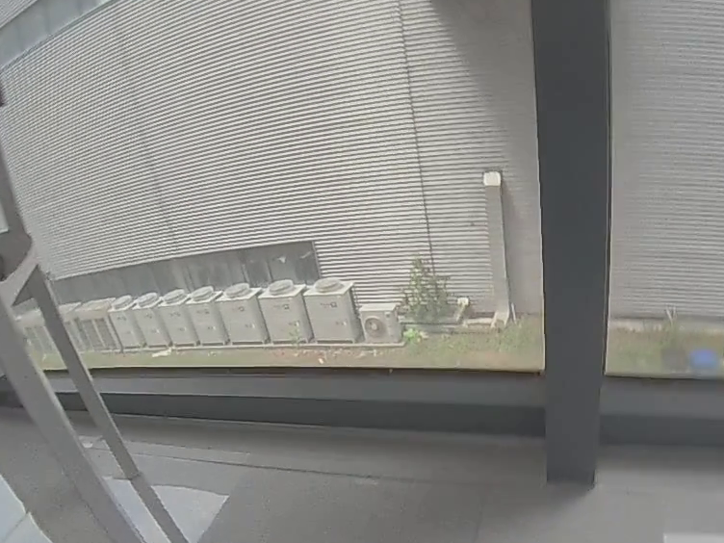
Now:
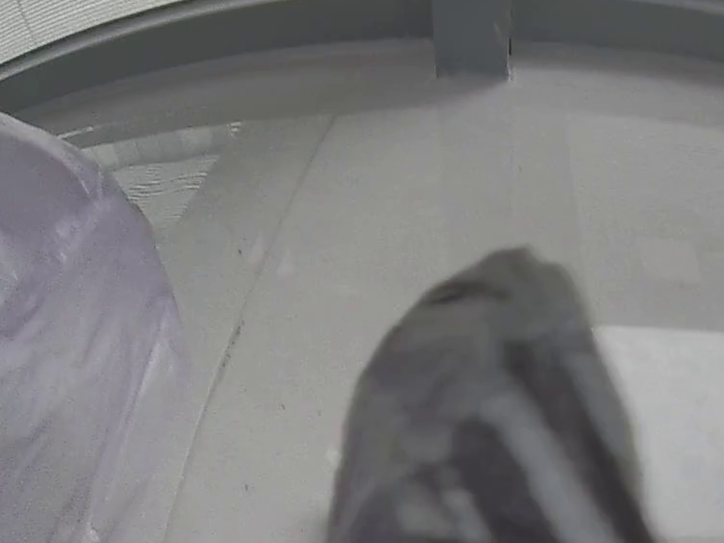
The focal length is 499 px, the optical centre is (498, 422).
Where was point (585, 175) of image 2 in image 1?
out of view
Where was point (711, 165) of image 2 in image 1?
out of view
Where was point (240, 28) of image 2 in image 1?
[402, 414]
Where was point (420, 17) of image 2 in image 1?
[534, 424]
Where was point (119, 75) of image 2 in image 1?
[306, 421]
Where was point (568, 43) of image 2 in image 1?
[632, 446]
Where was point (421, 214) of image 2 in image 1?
out of view
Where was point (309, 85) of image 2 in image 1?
[458, 484]
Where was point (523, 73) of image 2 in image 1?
[609, 476]
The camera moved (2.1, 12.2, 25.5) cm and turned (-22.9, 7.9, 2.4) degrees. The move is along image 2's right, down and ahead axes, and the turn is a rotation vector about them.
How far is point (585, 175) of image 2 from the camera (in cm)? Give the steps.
In image 1: out of view, so can't triangulate
Depth by eye ≈ 30.2 cm
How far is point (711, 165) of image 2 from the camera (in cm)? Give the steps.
In image 1: out of view, so can't triangulate
Depth by eye ≈ 31.8 cm
